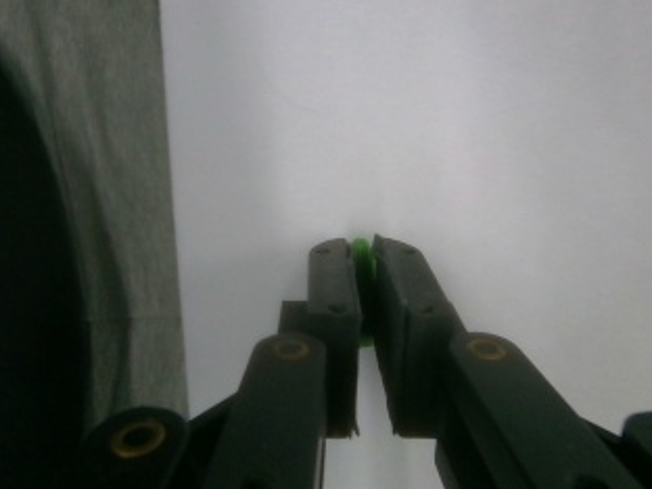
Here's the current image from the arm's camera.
- Is the grey floor at [115, 151] at a shallower depth than the surface at [437, 136]?
A) Yes
B) No
- B
- How do the surface at [32, 339] and the surface at [504, 51] compare, which is closer to the camera?
A) the surface at [504, 51]
B) the surface at [32, 339]
- A
- Of the surface at [120, 107] and the surface at [30, 396], which is a longer way from the camera?
A) the surface at [30, 396]
B) the surface at [120, 107]
- B
- In three-dimensional space, how far apart are the surface at [32, 339] and the surface at [120, 107]?
A) 145 millimeters
B) 103 millimeters
C) 73 millimeters
D) 204 millimeters
- B
- How far does the surface at [370, 335] sit from the grey floor at [115, 151]?
A) 151 millimeters
B) 255 millimeters
- A
- Checking: how far is the surface at [504, 51] from the surface at [30, 396]?
A) 875 millimeters
B) 1860 millimeters
C) 194 millimeters
D) 412 millimeters
- C
- Calculate the distance from the surface at [329, 291] to the surface at [437, 136].
A) 30 millimeters
B) 112 millimeters
C) 57 millimeters
- C
- How far away does the surface at [370, 335] sit from the point where this was shot?
A) 160 millimeters
B) 97 millimeters
- B
